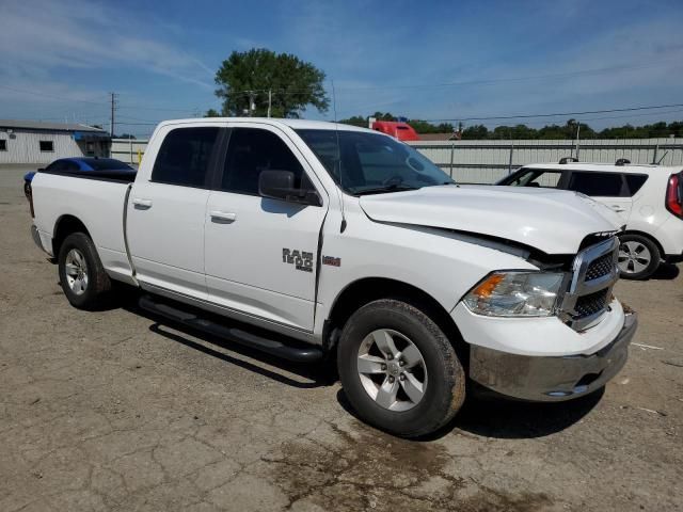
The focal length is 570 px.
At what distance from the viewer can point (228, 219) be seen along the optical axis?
13.8 ft

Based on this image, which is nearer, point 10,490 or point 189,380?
point 10,490

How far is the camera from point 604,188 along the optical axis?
28.5ft

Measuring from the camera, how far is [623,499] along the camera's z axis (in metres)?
2.93

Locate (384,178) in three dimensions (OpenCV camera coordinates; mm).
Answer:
(320, -572, 4188)

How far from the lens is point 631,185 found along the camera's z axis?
27.9 feet

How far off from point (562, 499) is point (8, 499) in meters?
2.80

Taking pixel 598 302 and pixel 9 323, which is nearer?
pixel 598 302

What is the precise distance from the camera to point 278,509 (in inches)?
110

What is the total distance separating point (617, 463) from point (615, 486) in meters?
0.27

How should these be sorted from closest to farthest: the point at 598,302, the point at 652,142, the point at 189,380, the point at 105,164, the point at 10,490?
the point at 10,490 < the point at 598,302 < the point at 189,380 < the point at 105,164 < the point at 652,142

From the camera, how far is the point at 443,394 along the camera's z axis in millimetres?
3189

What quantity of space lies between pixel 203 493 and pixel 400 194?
2.17 meters

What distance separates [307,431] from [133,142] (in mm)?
39317

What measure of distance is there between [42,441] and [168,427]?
718 mm

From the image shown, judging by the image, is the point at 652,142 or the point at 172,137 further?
the point at 652,142

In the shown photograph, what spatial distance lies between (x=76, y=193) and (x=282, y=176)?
2.98 metres

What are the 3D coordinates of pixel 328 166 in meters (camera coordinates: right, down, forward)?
(-0.09, -0.61, 3.90)

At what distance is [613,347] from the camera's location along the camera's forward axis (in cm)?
331

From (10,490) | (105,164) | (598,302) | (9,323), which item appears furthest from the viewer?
(105,164)

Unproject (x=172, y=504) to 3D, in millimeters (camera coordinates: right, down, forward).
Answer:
(-838, 1230, 2807)

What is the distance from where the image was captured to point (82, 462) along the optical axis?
3.16m

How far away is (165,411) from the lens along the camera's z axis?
12.5 ft
